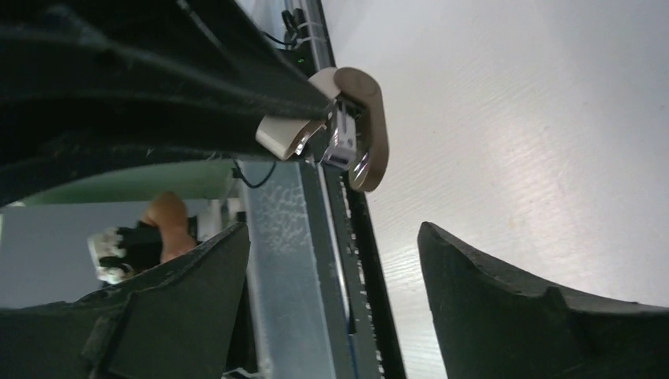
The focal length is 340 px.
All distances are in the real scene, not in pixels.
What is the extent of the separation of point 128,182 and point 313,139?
2048mm

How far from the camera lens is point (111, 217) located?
1855 millimetres

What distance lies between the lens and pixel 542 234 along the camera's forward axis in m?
0.208

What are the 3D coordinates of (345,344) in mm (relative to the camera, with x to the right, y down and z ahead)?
(11, 197, 430)

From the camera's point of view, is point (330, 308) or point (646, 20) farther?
point (330, 308)

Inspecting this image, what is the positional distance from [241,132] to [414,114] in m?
0.200

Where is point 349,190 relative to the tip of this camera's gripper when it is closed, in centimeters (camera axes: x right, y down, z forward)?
(1.6, -1.6, 26.9)

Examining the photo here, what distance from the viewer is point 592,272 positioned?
0.184 metres

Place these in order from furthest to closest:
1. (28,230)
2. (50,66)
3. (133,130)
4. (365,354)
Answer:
1. (28,230)
2. (365,354)
3. (133,130)
4. (50,66)

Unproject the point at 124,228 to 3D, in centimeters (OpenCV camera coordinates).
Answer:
(-64.9, 11.8, 102.4)

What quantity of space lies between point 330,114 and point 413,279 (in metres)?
0.212

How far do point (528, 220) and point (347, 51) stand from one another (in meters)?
0.288

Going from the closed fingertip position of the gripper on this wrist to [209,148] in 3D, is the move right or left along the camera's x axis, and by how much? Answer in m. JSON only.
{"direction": "left", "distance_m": 0.051}

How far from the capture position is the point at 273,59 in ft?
0.463

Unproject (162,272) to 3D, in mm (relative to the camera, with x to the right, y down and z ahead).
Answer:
(-47, 22, 90)

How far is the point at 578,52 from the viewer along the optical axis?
18.6cm

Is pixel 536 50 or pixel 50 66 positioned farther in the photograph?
pixel 536 50

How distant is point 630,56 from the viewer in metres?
0.166

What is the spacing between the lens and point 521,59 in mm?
216

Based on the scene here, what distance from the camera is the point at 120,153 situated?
5.02 inches

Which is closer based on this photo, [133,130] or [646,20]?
[133,130]

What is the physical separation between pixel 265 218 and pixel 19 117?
61.2 centimetres

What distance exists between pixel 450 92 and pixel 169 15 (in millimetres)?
210

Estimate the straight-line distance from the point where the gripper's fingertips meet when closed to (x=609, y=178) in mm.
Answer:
148

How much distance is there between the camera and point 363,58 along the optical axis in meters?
0.377

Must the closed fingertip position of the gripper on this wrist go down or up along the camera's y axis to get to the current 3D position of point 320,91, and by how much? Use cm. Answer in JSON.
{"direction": "up", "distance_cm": 5.9}

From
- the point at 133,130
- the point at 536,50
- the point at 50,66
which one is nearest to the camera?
the point at 50,66
